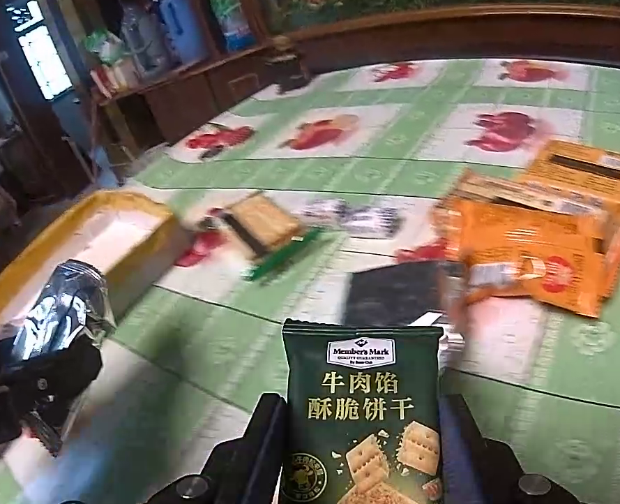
Prompt: Camera-wise, the spot at (90,198) or the spot at (273,128), which is closer? Answer in a sentence.
Response: Measured from the camera, the closer of the spot at (90,198) and the spot at (273,128) is the spot at (90,198).

Prompt: Work out how far the spot at (286,435) is from the camera's viewpoint. Report lengths in cm. Answer in a sentence.
Response: The distance between the lens and the spot at (286,435) is 10.9cm.

Prompt: Q: distance between the spot at (330,281) and the spot at (392,158)? Report lengths in cm. Answer in a sentence.
Response: As the crow flies, the spot at (330,281) to the spot at (392,158) is 15.6cm.

